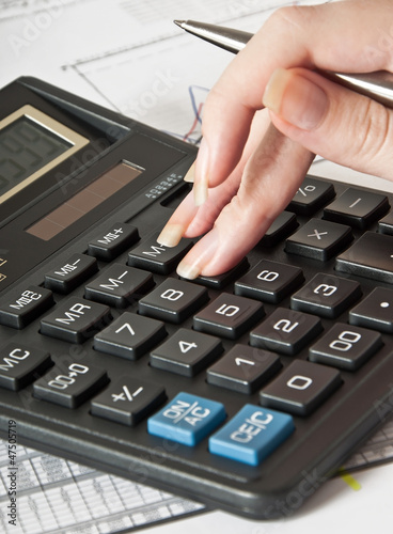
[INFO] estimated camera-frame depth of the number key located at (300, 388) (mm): 298
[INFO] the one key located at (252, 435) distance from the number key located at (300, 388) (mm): 17
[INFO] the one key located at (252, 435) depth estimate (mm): 287
